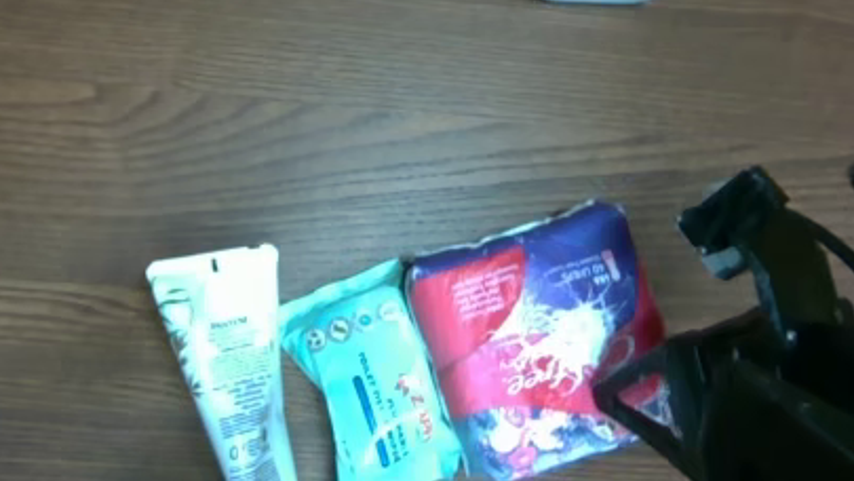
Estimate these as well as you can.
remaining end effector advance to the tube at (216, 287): 24.2 cm
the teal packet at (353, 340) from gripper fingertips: 30.0 cm
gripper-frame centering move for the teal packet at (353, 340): 1.0 cm to the right, 19.3 cm down
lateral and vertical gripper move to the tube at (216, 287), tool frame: 6.7 cm to the left, 16.5 cm down
